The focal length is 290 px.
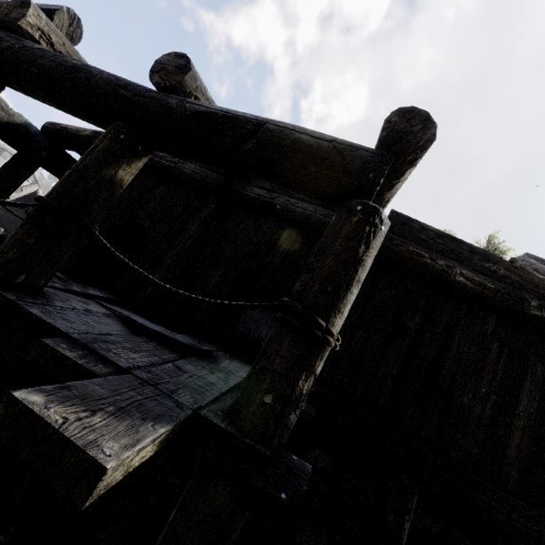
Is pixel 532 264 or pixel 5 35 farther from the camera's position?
pixel 532 264

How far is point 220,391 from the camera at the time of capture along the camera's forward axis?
2.28 meters

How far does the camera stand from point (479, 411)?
12.0ft

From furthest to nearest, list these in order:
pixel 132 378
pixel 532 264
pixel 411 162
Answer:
pixel 532 264 → pixel 411 162 → pixel 132 378

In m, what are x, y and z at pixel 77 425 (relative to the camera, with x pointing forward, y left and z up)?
(1.16, 0.76, -0.60)

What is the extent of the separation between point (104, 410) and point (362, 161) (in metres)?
2.23

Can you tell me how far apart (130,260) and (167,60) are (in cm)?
292

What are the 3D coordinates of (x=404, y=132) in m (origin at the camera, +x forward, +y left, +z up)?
(2.27, -1.02, 1.08)

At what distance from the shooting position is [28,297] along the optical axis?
7.65 feet

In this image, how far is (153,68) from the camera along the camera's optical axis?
2.89 m

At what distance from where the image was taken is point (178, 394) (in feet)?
6.14

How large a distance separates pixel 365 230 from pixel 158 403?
1712 mm

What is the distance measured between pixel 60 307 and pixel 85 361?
0.99m

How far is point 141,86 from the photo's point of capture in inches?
109

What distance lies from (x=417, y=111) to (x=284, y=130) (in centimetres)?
105

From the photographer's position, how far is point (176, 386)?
6.57 feet

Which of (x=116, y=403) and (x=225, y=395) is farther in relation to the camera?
(x=225, y=395)

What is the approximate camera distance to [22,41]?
3.16 meters

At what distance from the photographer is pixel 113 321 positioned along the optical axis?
2922mm

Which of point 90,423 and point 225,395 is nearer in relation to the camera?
point 90,423

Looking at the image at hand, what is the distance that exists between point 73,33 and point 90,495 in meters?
5.24

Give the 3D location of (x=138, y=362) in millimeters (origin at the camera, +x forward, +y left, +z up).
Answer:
(2092, 951, -640)

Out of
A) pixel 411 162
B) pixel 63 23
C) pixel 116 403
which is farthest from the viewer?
pixel 63 23
